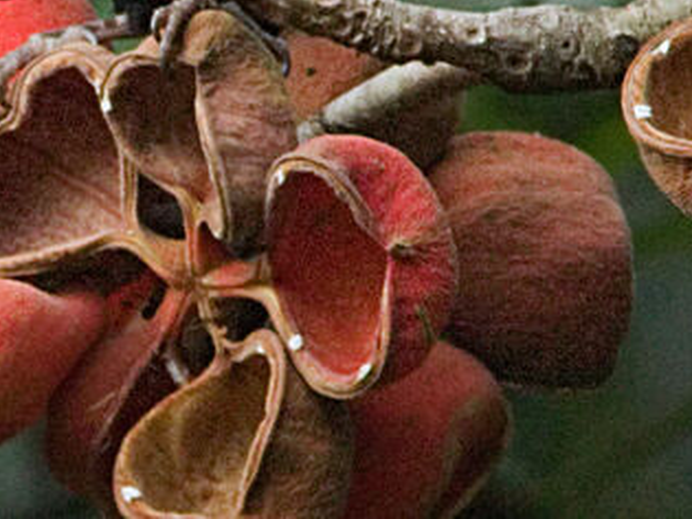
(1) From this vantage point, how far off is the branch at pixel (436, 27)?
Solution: Close to 69.4 cm.
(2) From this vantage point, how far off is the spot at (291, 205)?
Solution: Close to 69.7 cm.
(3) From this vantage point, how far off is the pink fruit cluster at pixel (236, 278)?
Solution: Close to 70.7 cm.
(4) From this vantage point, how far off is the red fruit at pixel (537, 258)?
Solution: Close to 74.0 cm.
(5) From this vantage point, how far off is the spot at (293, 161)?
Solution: Close to 68.8 cm.
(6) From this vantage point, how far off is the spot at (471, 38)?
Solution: Close to 69.5 cm.
